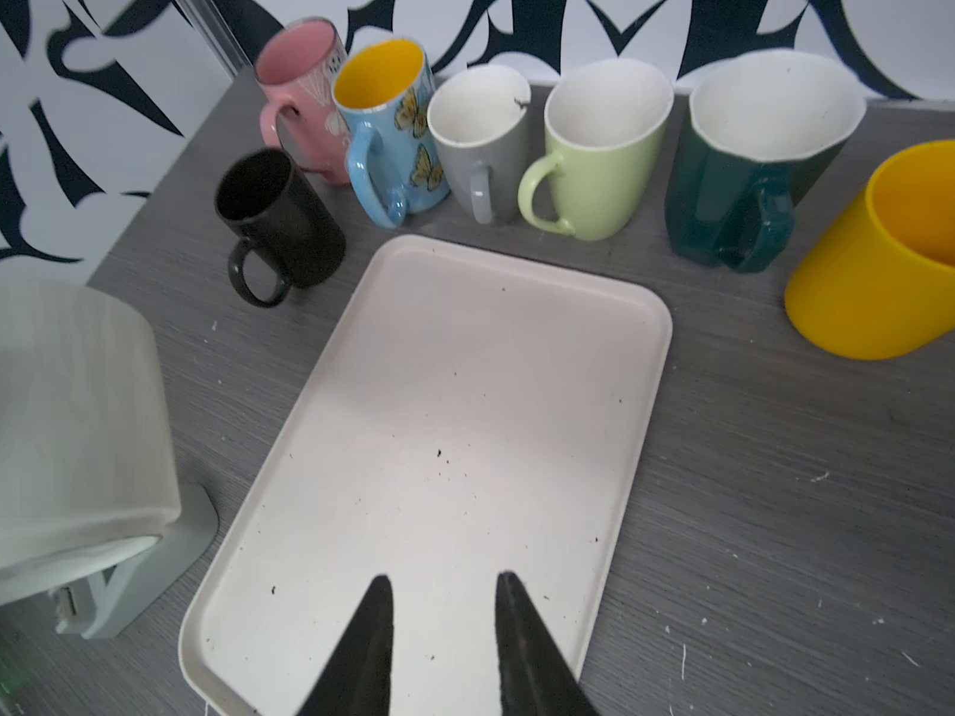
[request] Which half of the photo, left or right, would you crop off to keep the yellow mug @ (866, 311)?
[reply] Left.
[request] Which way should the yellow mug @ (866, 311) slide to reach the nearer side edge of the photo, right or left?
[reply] Right.
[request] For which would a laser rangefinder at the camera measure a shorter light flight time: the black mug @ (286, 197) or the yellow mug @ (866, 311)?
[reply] The yellow mug.
